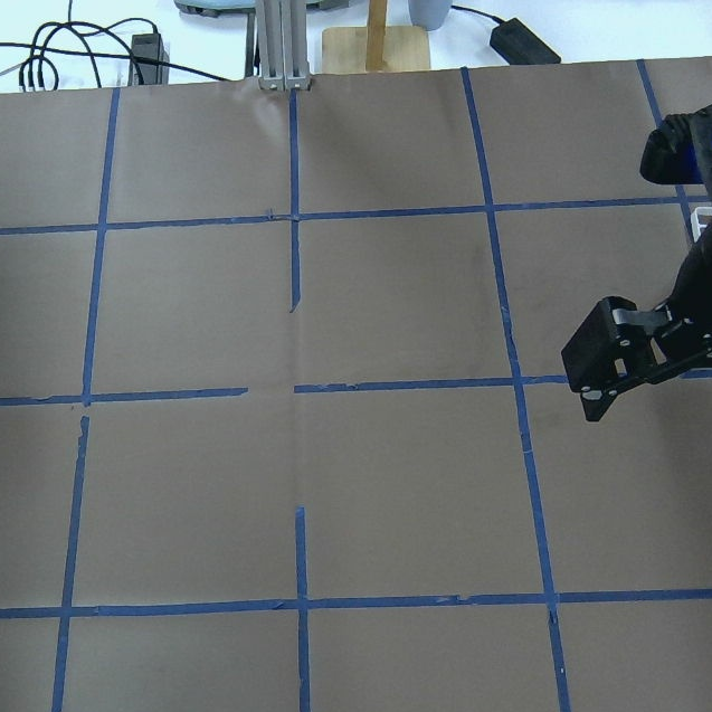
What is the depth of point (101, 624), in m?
0.788
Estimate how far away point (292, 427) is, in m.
0.866
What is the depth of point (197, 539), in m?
0.819
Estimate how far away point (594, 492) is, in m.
0.820
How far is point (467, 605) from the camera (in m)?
0.775
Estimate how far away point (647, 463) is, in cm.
82.9
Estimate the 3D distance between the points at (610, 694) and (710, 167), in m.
0.543
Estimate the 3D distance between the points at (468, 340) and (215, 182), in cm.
38.6
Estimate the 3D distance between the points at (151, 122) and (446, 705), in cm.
81.2
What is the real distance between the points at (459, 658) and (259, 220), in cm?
56.6
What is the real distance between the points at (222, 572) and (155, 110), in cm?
64.8
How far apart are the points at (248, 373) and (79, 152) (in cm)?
40.8
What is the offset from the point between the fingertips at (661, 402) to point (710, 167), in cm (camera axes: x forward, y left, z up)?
-13.1, 4.0, 11.3
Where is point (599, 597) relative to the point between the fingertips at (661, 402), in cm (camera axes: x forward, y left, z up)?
26.7, -6.9, -19.3
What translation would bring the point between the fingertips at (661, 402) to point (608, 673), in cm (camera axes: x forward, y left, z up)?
23.9, -6.7, -25.8
